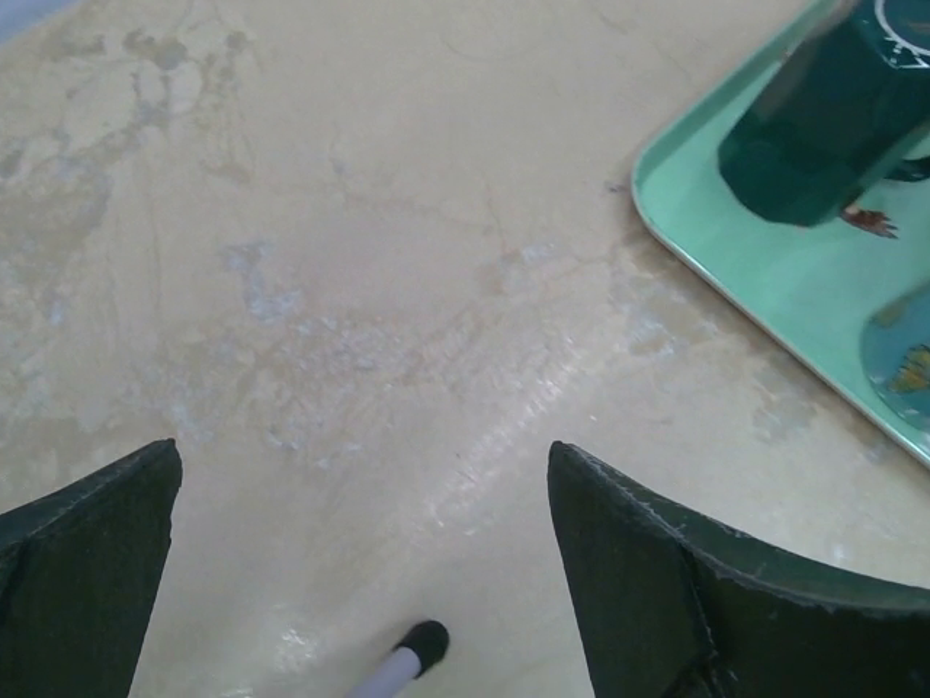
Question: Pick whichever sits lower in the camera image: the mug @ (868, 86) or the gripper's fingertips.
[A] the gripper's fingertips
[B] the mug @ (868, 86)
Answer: A

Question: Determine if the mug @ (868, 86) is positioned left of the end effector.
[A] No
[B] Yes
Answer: A

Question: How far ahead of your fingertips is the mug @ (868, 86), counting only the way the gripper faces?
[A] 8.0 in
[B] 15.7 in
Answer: A

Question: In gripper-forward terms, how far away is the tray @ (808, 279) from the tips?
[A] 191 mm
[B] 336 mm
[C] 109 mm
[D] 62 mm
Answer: A

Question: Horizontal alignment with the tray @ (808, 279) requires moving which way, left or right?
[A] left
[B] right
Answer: B

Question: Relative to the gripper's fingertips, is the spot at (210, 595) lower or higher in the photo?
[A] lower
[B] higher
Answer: A

